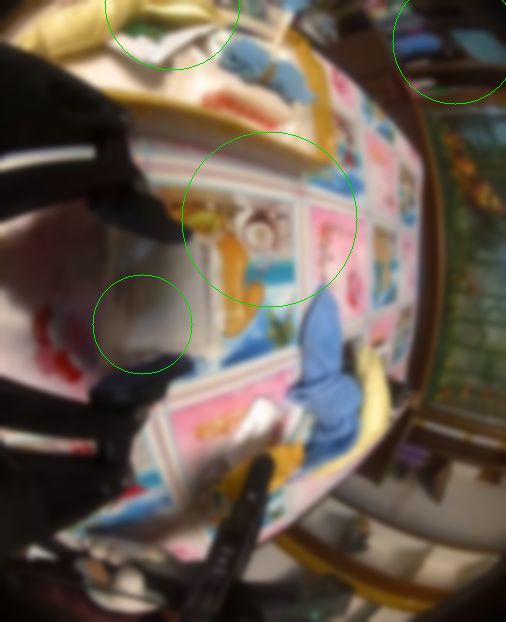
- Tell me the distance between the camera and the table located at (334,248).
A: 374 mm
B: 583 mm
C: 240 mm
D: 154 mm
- C
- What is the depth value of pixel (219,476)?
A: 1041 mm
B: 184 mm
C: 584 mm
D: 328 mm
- B
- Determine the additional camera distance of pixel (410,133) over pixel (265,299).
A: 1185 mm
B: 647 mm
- B
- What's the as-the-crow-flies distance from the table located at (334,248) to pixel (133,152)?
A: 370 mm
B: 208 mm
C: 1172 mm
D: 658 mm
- B
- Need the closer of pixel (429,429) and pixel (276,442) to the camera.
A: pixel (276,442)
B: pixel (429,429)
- A
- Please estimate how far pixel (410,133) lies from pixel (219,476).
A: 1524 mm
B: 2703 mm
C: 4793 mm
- A
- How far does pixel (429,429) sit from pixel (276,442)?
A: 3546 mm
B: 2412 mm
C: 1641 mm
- C
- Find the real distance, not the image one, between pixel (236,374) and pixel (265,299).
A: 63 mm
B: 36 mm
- A
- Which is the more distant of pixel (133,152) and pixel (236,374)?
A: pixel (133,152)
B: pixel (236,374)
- B
